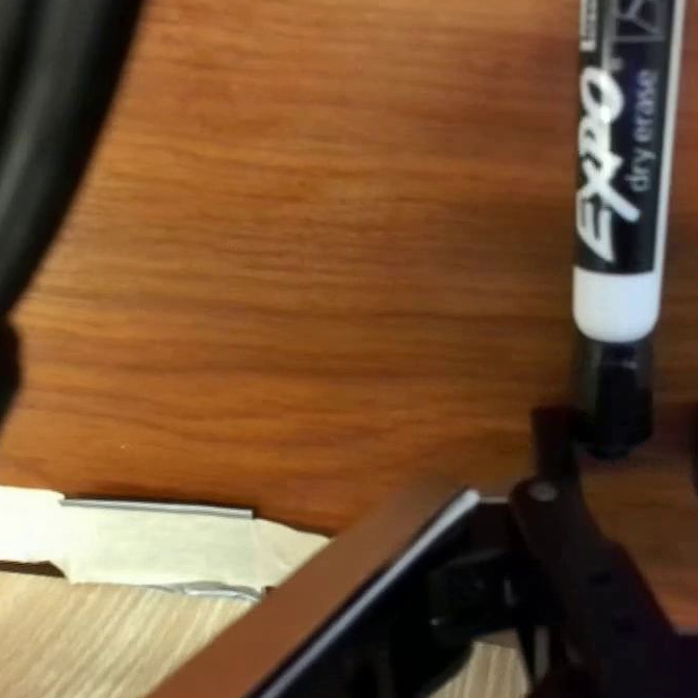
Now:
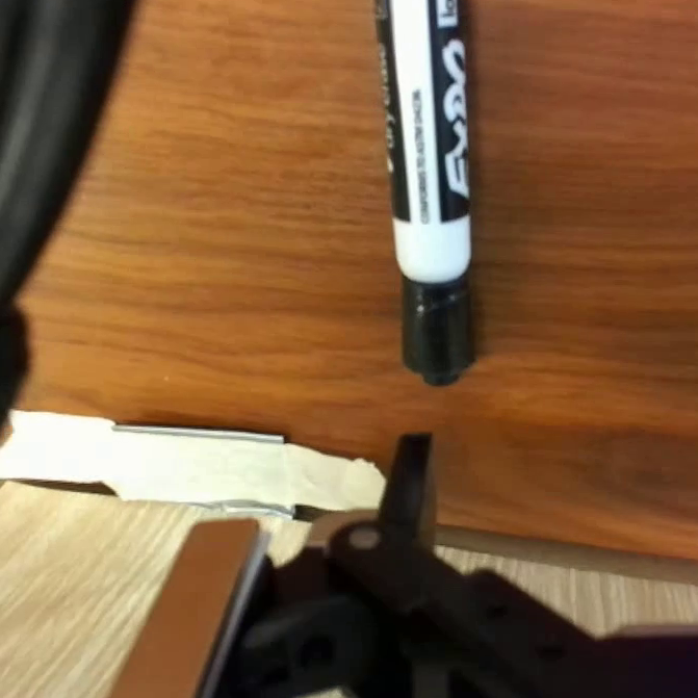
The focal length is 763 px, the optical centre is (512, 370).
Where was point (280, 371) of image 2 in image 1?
[250, 438]
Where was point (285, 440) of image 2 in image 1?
[254, 515]
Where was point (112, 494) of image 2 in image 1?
[60, 576]
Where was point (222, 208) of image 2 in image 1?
[186, 257]
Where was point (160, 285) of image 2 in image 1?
[117, 343]
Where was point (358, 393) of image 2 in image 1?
[337, 462]
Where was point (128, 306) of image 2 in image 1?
[81, 366]
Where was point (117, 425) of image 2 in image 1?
[66, 499]
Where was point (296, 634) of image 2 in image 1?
on the gripper
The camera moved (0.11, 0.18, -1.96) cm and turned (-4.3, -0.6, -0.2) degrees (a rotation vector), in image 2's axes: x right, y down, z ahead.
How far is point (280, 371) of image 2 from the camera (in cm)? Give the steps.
Same point in image 1: (250, 438)
Lens distortion: small
Without the rotation = (250, 438) rotated by (4.3, 0.6, 0.2) degrees = (260, 380)
Parallax in x = 260 - 280 = -20 px
Pixels from centre = 260 - 512 = -252 px
Depth = (focal length × move right - pixels from centre × move ahead) / parallax = (763 × 0.11 - (-252) × (-1.96)) / (-20) = (83.93 - 493.92) / (-20) = -409.99 / (-20) = 20.5 cm
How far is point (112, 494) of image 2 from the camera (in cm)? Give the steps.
Same point in image 1: (60, 576)
Lens distortion: small
Without the rotation = (60, 576) rotated by (4.3, 0.6, 0.2) degrees = (78, 513)
Parallax in x = 78 - 112 = -34 px
Pixels from centre = 78 - 512 = -434 px
Depth = (focal length × move right - pixels from centre × move ahead) / parallax = (763 × 0.11 - (-434) × (-1.96)) / (-34) = (83.93 - 850.64) / (-34) = -766.71 / (-34) = 22.6 cm
